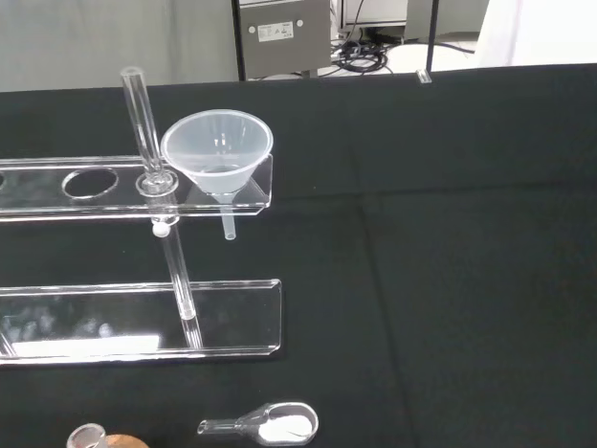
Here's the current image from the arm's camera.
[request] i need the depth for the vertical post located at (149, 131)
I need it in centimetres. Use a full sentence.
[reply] The distance between the lens and the vertical post located at (149, 131) is 46.7 cm.
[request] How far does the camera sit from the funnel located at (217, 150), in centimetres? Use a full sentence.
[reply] Relative to the camera, the funnel located at (217, 150) sits at a depth of 50.7 cm.
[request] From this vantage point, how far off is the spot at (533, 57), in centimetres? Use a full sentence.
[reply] In camera coordinates, the spot at (533, 57) has a depth of 132.8 cm.
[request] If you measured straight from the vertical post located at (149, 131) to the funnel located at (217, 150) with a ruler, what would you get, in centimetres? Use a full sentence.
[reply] From the vertical post located at (149, 131) to the funnel located at (217, 150) it is 6.3 cm.
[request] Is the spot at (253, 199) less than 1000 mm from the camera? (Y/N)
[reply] Y
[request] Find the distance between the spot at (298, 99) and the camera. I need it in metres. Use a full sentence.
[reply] Relative to the camera, the spot at (298, 99) sits at a depth of 0.973 m.
